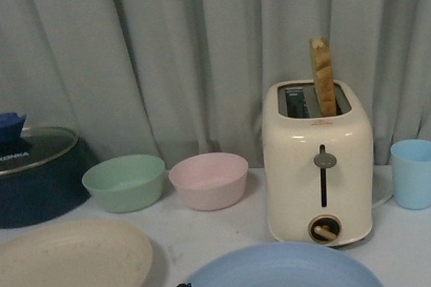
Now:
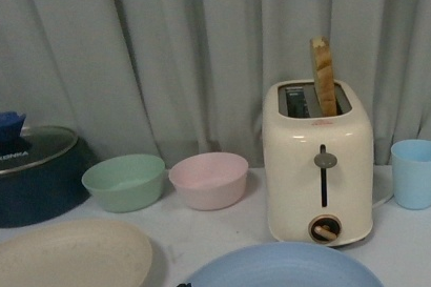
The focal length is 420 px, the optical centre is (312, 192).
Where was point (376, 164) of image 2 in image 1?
[376, 164]
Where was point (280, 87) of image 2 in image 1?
[279, 88]
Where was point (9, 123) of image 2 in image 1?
[10, 124]
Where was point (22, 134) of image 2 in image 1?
[22, 134]
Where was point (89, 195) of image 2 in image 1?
[90, 195]
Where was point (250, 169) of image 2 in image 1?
[250, 170]
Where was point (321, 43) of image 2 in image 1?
[320, 44]
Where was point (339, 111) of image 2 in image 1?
[338, 112]
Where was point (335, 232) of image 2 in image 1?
[335, 232]
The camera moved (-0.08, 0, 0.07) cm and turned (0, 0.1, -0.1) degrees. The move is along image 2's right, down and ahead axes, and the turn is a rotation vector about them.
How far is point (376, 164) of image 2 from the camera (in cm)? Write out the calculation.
Same point in image 1: (376, 164)
Lens distortion: small
With the camera's turn undone = (376, 164) rotated by (0, -0.1, 0.1) degrees = (375, 164)
Shift in x = 375 - 376 = -1 px, too small to triangulate
Depth ≈ 71.8 cm
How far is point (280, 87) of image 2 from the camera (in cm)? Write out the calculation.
Same point in image 1: (279, 88)
Lens distortion: small
With the camera's turn undone = (279, 88) rotated by (0, -0.1, 0.1) degrees = (278, 88)
Shift in x = 278 - 280 = -2 px, too small to triangulate
Depth ≈ 60.4 cm
